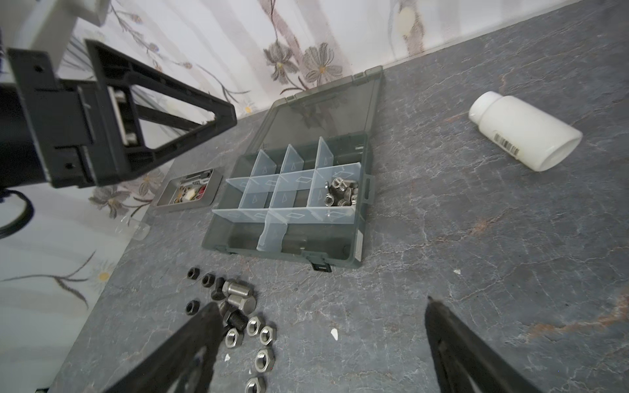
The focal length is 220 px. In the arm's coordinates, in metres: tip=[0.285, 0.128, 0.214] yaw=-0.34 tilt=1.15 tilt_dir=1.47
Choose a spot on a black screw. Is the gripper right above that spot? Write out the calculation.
Black screw: pixel (235, 320)
Going straight down, the gripper lands at: (407, 345)
Error right in the picture ≈ -0.245 m
Error up in the picture ≈ 0.032 m
Picture right, in the arm's axes = (cos(yaw), sin(yaw)) = (cos(-0.34), sin(-0.34)) = (0.943, -0.333)
Picture up, in the arm's axes = (-sin(yaw), cos(yaw)) = (0.333, 0.943)
Move = error right × picture right + error up × picture up = -0.245 × (0.943, -0.333) + 0.032 × (0.333, 0.943) = (-0.220, 0.112) m
New position = tip + move = (0.285, 0.128) + (-0.220, 0.112) = (0.065, 0.240) m
Length of the move = √((-0.220)² + 0.112²) = 0.247 m
Lined up (within 0.02 m)? 0.247 ≥ 0.02, so no
